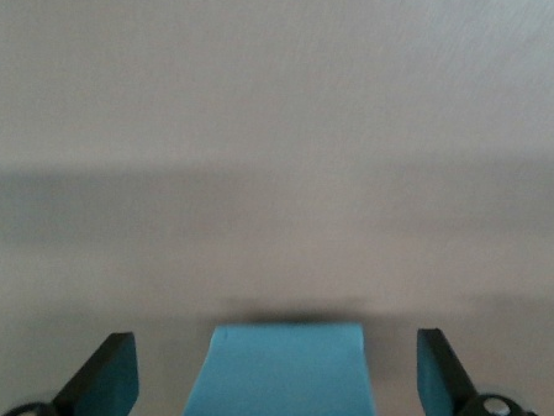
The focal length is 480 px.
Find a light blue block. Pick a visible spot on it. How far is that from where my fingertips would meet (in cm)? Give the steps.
Where the fingertips would meet: at (278, 336), depth: about 16.4 cm
Light blue block: at (279, 389), depth: about 15.4 cm
Forward = object depth - fingertip depth = 15.4 - 16.4 = -1.0 cm
Right of the fingertips: about 0.1 cm
Down from the fingertips: about 1.4 cm
Distance = sqrt(forward^2 + right^2 + down^2) = sqrt((-1.0)^2 + 0.1^2 + 1.4^2) = 1.7 cm
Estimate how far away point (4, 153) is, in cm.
19.4
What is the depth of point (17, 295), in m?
0.203
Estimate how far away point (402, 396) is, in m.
0.204
